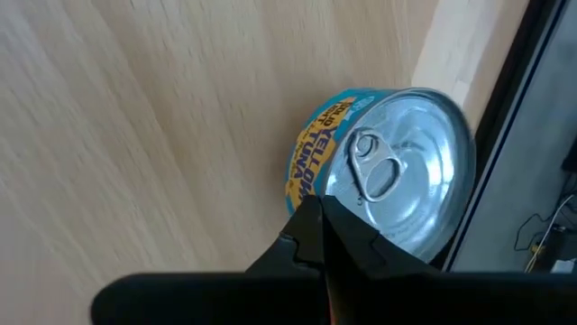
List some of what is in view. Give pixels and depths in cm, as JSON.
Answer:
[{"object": "shelf", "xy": [134, 107], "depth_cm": 12.1}, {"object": "yellowfin tuna tin", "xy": [389, 185], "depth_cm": 13.0}]

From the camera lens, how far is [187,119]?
0.130 m

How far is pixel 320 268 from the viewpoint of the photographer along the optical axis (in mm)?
60

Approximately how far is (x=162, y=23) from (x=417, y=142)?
0.119 metres

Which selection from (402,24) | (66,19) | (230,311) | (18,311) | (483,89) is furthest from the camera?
(483,89)

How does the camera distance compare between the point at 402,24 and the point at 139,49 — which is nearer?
the point at 139,49

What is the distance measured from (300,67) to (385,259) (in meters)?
0.107

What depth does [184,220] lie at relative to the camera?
0.143 metres

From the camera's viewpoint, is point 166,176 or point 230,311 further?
point 166,176

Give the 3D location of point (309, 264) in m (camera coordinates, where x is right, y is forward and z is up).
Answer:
(0.005, 0.061, -0.021)

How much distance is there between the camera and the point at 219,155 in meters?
0.141

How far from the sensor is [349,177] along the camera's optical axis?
0.121 m

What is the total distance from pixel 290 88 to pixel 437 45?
15.0 centimetres

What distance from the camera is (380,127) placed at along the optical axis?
12.2cm

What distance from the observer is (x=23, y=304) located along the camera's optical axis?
125 mm

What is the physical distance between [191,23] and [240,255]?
11.7 cm

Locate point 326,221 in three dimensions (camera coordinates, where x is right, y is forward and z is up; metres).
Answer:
(0.011, 0.085, -0.017)

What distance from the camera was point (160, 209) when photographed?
13.7 centimetres
